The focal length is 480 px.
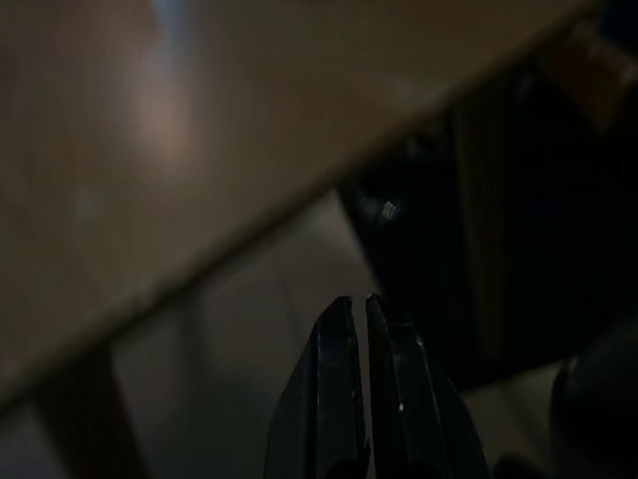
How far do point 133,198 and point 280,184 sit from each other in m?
0.06

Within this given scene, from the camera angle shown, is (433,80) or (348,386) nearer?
(348,386)

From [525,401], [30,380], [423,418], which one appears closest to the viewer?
[423,418]

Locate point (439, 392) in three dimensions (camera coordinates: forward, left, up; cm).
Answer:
(7.7, -2.0, -2.5)

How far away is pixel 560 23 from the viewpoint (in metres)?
0.29

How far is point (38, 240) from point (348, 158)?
13.6 centimetres

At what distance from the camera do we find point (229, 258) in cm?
19.7

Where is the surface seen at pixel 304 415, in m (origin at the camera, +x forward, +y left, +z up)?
(0.071, 0.002, -0.027)

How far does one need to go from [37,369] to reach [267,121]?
146 mm

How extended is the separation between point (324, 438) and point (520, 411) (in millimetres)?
869

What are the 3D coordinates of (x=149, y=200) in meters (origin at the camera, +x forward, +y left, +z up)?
(0.206, 0.072, 0.017)

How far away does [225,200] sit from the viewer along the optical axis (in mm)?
207

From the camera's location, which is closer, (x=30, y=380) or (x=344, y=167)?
(x=30, y=380)

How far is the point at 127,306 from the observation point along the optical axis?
6.91 inches

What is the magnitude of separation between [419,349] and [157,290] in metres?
0.12

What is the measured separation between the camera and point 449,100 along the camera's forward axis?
0.829ft

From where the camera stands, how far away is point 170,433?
80.6cm

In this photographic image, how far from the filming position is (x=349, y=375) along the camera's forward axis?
0.08 meters

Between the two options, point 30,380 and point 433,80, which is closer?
point 30,380

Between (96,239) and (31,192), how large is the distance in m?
0.04

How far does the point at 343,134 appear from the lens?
0.23m

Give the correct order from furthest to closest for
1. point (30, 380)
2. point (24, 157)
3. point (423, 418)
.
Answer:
point (24, 157), point (30, 380), point (423, 418)

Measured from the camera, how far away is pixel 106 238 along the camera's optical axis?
0.19 metres
